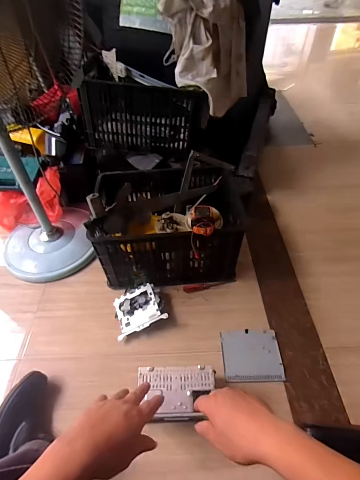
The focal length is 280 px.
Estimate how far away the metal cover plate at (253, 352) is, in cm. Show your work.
Edges: (222, 356), (280, 356)
Real span ≈ 18.2 cm
Span in pixels = 280 − 222 = 58 px
Distance from the camera = focal length × real span / span in pixels = 280 × 18.2 / 58 = 87.9 cm
